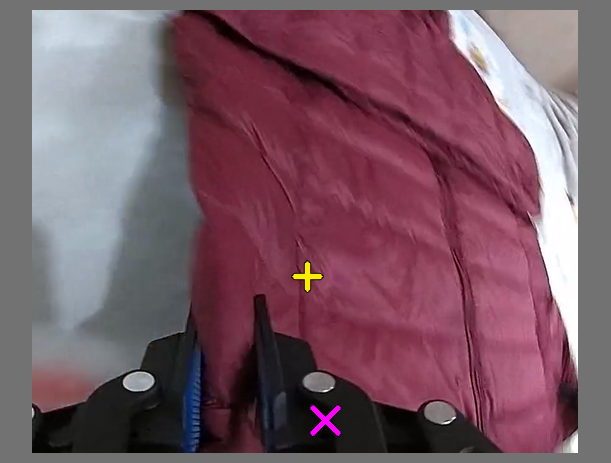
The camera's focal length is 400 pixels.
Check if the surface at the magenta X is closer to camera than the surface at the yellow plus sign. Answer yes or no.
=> yes
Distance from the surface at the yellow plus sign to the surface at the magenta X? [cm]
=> I'd say 9.9 centimeters.
